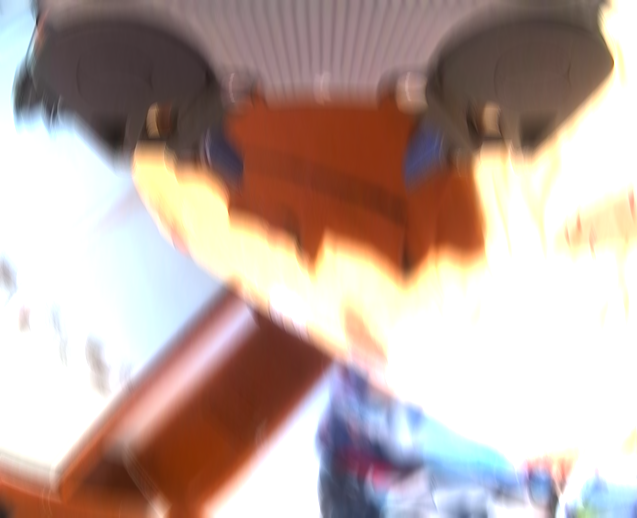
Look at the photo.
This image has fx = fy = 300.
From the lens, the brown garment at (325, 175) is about twenty-six centimetres away.
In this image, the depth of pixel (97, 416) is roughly one hundred centimetres.
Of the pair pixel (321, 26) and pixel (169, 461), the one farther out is pixel (169, 461).
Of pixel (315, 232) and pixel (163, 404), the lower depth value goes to pixel (315, 232).
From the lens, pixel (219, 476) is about one hundred seventy centimetres away.
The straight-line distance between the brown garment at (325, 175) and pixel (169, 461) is two hundred seventy centimetres.
